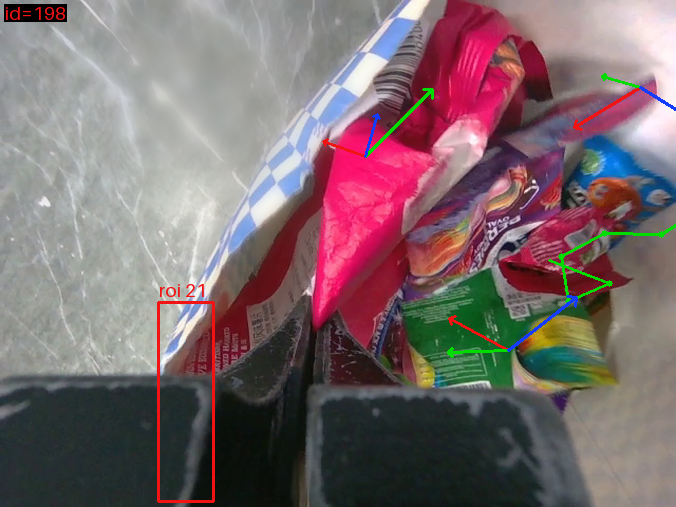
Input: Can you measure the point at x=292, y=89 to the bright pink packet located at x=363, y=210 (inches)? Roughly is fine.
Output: 12 inches
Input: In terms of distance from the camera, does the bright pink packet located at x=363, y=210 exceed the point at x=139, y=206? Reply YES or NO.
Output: NO
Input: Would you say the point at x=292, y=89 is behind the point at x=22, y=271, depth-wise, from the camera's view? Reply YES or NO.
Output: NO
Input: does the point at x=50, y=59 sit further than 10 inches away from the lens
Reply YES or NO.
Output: YES
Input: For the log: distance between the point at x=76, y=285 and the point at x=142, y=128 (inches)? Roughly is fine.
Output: 8 inches
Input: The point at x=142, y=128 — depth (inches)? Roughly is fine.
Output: 16 inches
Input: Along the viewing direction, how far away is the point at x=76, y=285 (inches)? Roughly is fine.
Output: 18 inches
